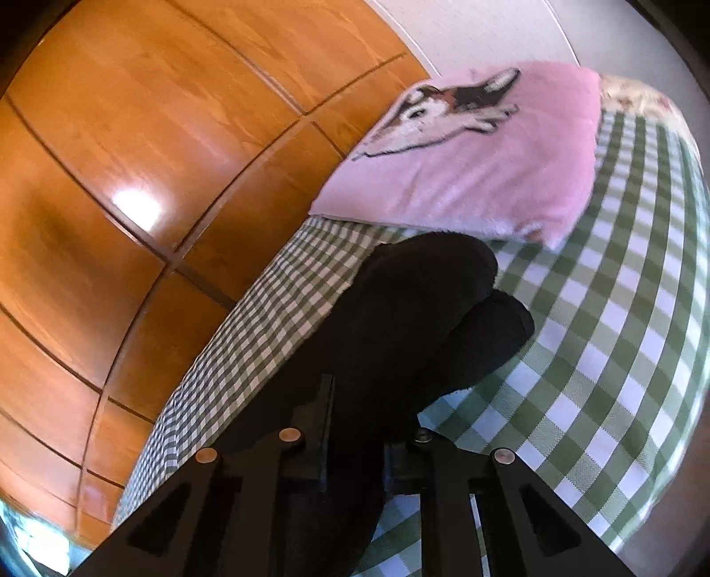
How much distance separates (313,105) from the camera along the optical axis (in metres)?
0.468

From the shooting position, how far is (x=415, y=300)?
108 mm

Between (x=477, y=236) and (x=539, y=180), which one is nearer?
(x=539, y=180)

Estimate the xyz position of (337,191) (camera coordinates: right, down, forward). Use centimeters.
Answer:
(-1.9, -16.4, 36.4)

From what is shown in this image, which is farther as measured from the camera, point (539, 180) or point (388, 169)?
point (388, 169)

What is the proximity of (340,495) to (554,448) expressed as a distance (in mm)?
101

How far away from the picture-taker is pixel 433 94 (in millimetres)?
304

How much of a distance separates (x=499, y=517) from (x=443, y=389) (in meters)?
0.064

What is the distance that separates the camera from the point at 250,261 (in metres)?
0.532

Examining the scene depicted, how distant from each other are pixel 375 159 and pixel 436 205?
0.517ft

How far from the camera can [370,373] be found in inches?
4.05

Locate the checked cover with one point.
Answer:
(598, 355)

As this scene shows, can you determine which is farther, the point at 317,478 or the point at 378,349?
the point at 378,349

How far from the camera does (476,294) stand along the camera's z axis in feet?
0.350

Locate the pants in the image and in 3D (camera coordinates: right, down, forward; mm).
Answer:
(422, 310), at (28, 1, 105)

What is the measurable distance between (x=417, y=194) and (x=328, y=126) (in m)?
0.415

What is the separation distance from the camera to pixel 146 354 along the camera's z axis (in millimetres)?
474

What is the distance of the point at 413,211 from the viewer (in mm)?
229

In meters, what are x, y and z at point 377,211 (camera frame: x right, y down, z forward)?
(0.029, -0.102, 0.278)
